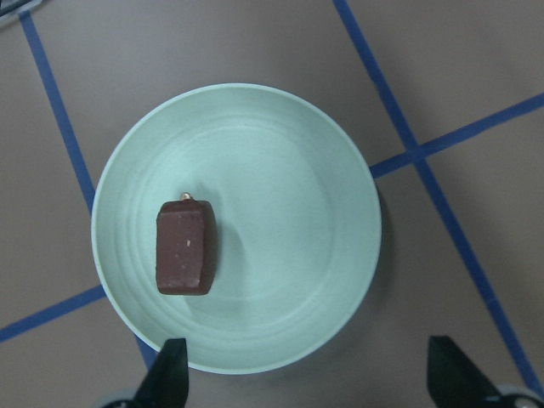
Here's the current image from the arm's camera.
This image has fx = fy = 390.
Query: the move, not forward, that aims the claw at the pale green plate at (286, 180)? Report lengths in m. Roughly is fine.
Result: Left 0.00 metres, up 0.06 metres
Query: Along the direction of approach, how far does the pale green plate lie ahead of the tips? Report lengths in m. Roughly is fine.
Result: Approx. 0.14 metres
